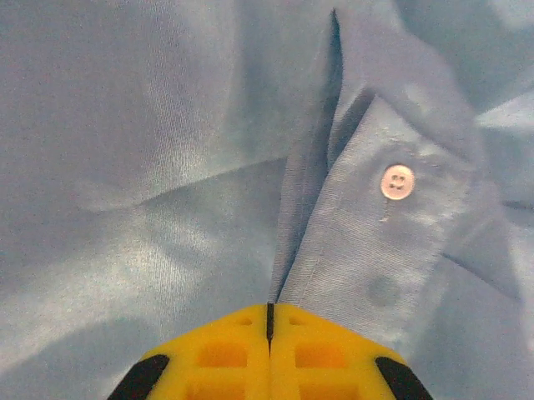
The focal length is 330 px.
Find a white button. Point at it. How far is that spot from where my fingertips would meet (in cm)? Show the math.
Where the fingertips would meet: at (270, 302), depth ≈ 9.5 cm
White button: at (397, 182), depth ≈ 13.6 cm
Forward = object depth − fingertip depth = 13.6 − 9.5 = 4.1 cm
Right of the fingertips ≈ 5.3 cm
Down from the fingertips ≈ -3.7 cm
Total distance = √(forward² + right² + down²) = √(4.1² + 5.3² + (-3.7)²) = 7.7 cm
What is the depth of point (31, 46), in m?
0.12
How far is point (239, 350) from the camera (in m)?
0.07
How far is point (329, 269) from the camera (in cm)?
13.0
